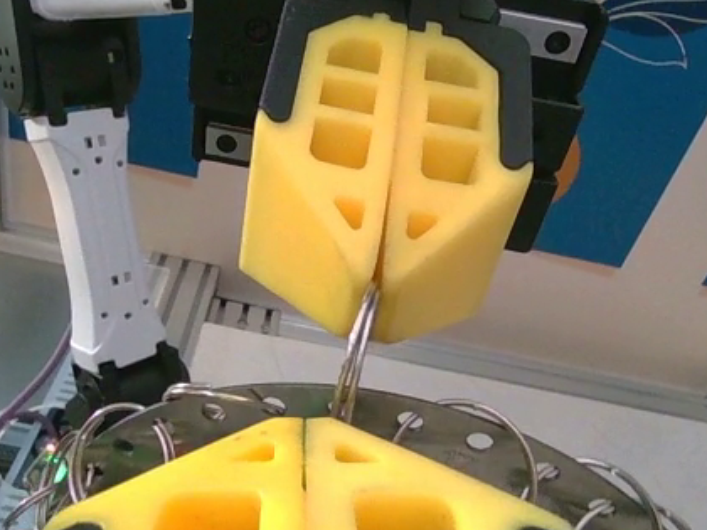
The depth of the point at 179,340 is 74.2 centimetres.
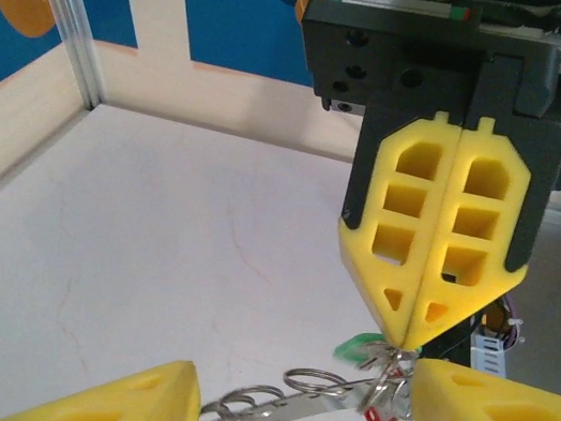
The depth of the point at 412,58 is 11.9 centimetres.
